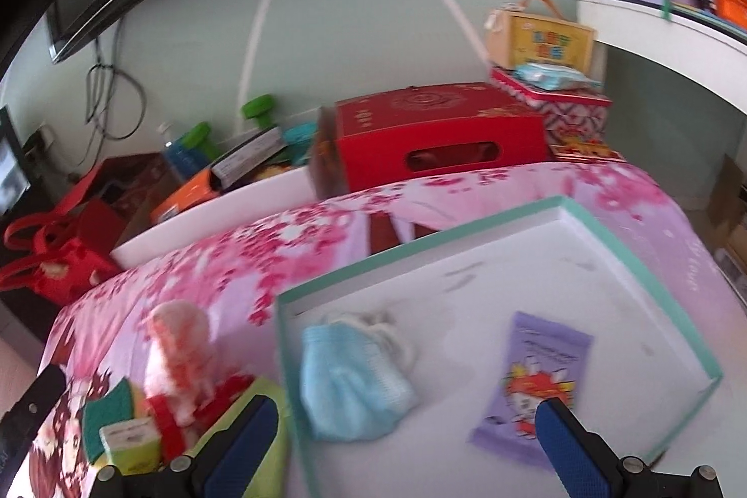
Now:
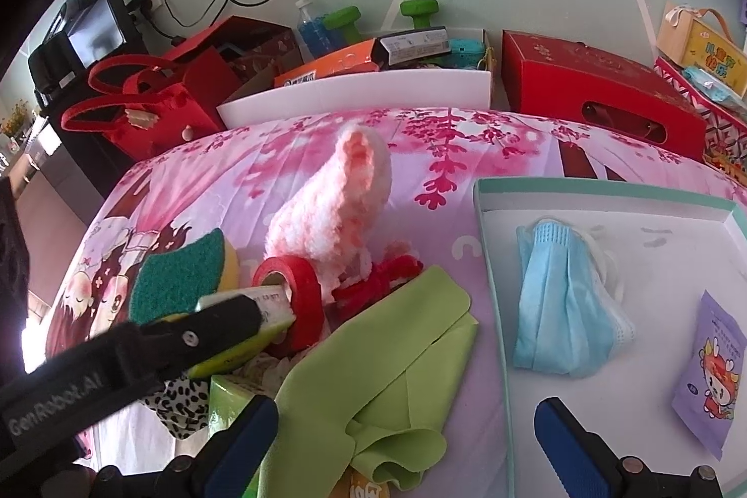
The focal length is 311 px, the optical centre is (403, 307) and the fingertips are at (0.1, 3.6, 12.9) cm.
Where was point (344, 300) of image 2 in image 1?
[204, 417]
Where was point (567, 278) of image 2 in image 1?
[328, 369]
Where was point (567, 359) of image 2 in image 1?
[346, 431]
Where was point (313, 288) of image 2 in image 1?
[169, 417]
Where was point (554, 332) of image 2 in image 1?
[330, 413]
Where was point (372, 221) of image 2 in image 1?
[203, 358]
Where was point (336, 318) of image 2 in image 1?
[200, 431]
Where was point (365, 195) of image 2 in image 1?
[177, 351]
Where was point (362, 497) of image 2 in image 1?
out of view
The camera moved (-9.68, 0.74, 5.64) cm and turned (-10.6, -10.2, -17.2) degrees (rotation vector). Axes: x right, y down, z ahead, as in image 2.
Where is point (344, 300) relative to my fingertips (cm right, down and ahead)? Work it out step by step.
Same point in image 1: (204, 417)
Lens distortion: too large to triangulate
Estimated depth ≈ 17.1 cm
Right of the camera = (x − centre x) × depth ÷ focal length = (344 − 403) × 17.1 ÷ 311 = -3.2 cm
Down from the camera = (y − centre y) × depth ÷ focal length = (300 − 307) × 17.1 ÷ 311 = -0.4 cm
Offset = (right, down, depth) − fingertips = (-3.2, -0.4, 17.1) − (0.1, 3.6, 12.9) = (-3.3, -4.0, 4.2) cm
Is that point where the fingertips would close? no
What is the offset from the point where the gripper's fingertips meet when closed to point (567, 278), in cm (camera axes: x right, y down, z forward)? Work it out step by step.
Same point in image 1: (328, 369)
Lens distortion: too large to triangulate
Estimated depth ≈ 13.9 cm
Right of the camera ≈ 8.2 cm
Down from the camera ≈ -1.4 cm
Offset = (right, down, depth) − fingertips = (8.2, -1.4, 13.9) − (0.1, 3.6, 12.9) = (8.1, -5.0, 1.0) cm
Is that point where the fingertips would close? no
